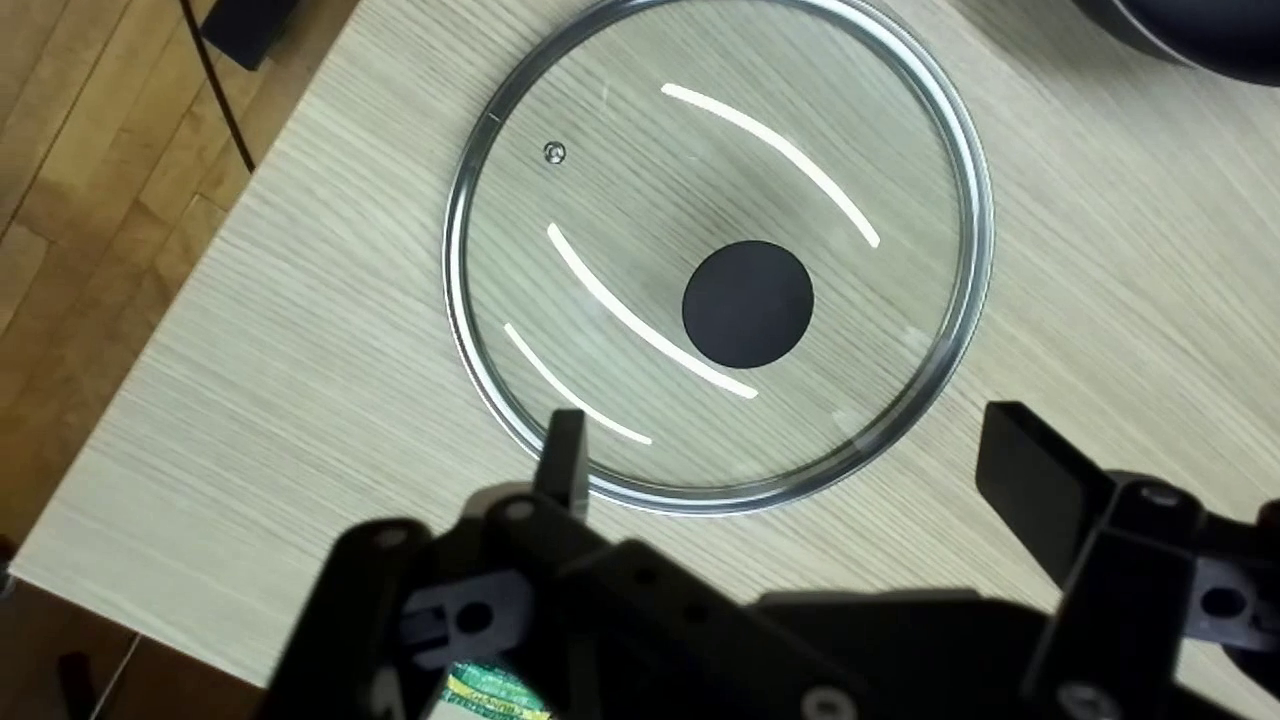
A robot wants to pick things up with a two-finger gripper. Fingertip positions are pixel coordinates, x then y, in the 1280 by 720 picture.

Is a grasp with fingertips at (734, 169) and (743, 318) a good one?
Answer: No

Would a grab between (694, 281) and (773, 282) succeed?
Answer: No

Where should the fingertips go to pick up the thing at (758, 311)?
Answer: [[668, 341], [802, 234]]

